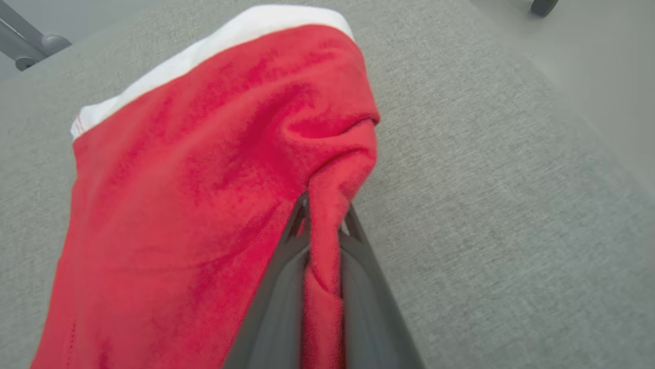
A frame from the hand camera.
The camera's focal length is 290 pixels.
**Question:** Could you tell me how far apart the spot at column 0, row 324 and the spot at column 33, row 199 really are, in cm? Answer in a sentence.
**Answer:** The distance separating the spot at column 0, row 324 and the spot at column 33, row 199 is roughly 7.6 centimetres.

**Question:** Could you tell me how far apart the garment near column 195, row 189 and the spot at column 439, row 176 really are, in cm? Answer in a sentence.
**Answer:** The distance separating the garment near column 195, row 189 and the spot at column 439, row 176 is roughly 12.9 centimetres.

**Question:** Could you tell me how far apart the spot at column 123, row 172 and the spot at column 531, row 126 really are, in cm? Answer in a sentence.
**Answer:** The distance separating the spot at column 123, row 172 and the spot at column 531, row 126 is roughly 23.2 centimetres.

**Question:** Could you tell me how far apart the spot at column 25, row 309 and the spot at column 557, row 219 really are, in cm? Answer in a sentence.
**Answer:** The distance separating the spot at column 25, row 309 and the spot at column 557, row 219 is roughly 29.5 centimetres.

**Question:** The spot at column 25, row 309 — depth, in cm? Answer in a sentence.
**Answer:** Relative to the camera, the spot at column 25, row 309 sits at a depth of 14.7 centimetres.

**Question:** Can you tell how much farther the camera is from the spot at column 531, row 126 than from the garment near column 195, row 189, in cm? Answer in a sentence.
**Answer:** Behind the garment near column 195, row 189, at a greater camera distance, sits the spot at column 531, row 126, by 3.1 centimetres.

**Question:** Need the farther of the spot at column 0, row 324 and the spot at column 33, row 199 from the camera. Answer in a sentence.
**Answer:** Seen from the camera, of the spot at column 0, row 324 and the spot at column 33, row 199 the further one is the spot at column 33, row 199.

